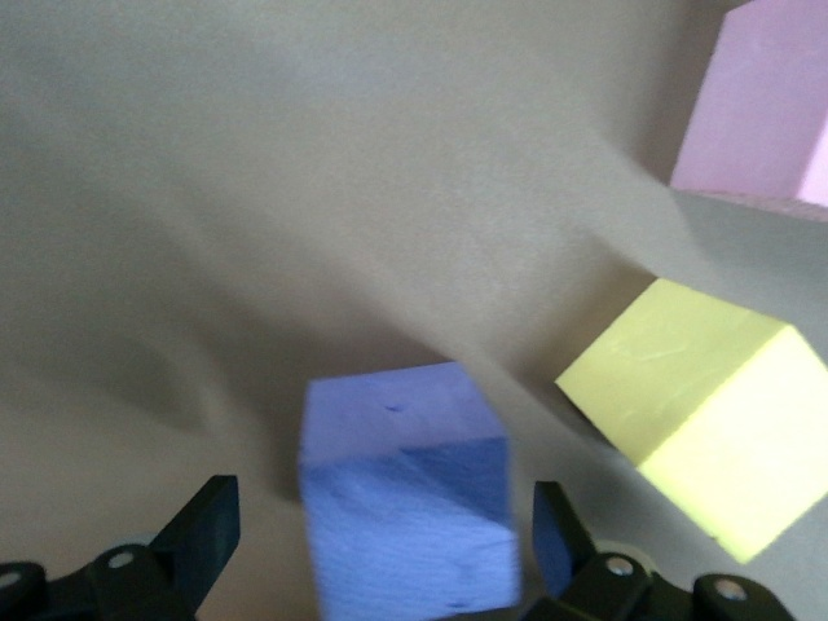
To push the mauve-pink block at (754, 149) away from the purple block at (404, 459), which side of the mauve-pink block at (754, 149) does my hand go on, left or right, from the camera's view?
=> left
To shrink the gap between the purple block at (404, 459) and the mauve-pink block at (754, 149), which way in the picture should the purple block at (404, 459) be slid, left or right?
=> right
